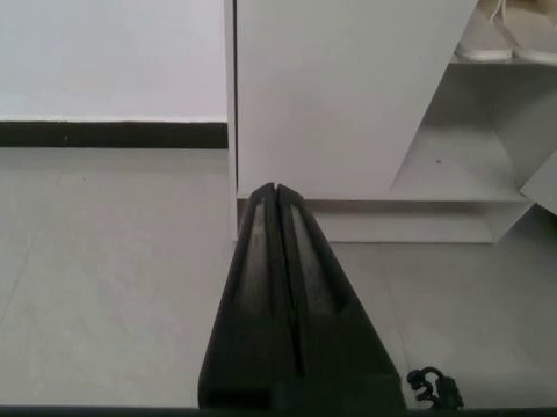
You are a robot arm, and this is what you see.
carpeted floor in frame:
N.
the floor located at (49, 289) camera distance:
0.526 m.
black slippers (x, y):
Not in this picture.
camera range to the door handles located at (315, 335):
Not in this picture.
